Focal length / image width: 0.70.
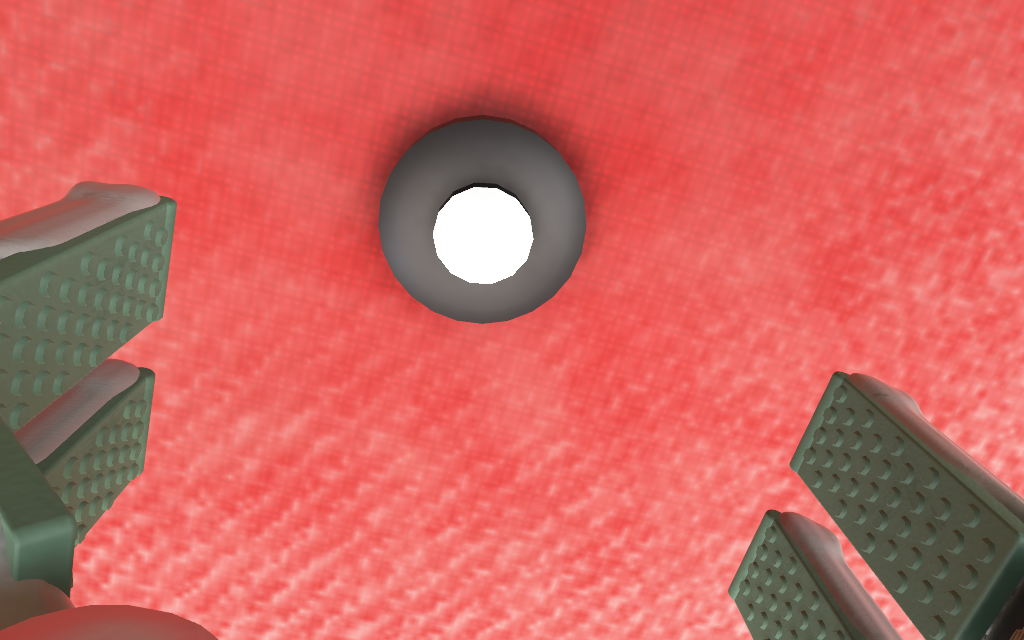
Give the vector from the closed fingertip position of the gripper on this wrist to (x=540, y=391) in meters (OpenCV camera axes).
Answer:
(0.016, 0.010, 0.155)

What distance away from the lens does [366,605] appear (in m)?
0.32

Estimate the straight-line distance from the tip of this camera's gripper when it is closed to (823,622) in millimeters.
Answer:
63

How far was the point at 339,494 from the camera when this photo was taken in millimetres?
295

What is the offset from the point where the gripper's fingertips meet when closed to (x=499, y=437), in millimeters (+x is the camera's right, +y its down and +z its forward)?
(-1, 30, 161)

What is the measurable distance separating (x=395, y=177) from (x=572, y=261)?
0.07 metres

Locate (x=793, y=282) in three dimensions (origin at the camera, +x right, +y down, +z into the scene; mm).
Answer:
(106, -14, 271)

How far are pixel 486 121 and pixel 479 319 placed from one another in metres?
0.07

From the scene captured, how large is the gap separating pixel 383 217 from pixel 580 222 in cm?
6.6

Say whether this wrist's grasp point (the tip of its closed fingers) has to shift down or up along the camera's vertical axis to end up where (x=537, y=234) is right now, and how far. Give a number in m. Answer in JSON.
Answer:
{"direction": "up", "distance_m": 0.046}

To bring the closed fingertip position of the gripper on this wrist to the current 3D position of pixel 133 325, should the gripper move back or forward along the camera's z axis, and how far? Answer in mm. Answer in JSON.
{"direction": "back", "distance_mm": 20}

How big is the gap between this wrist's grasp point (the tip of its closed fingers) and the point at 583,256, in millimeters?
145

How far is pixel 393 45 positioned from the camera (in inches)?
9.26

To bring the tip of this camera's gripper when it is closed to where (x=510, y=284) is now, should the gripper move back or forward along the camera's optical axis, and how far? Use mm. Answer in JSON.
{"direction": "forward", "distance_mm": 117}

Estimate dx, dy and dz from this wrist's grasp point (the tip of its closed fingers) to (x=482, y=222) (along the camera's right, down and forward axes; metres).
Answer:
(-0.005, -0.048, 0.101)

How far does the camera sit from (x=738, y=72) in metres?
0.24

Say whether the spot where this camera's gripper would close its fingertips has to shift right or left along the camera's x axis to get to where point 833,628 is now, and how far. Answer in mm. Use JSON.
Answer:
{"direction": "right", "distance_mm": 54}

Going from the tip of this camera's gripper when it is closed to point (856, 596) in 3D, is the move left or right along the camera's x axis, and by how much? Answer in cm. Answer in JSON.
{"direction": "right", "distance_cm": 6.0}

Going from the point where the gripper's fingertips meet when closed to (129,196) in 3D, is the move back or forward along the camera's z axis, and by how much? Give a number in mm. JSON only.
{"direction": "back", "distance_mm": 25}

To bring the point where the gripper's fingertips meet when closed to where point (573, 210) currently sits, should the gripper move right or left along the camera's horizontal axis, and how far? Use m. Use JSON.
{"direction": "right", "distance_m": 0.025}
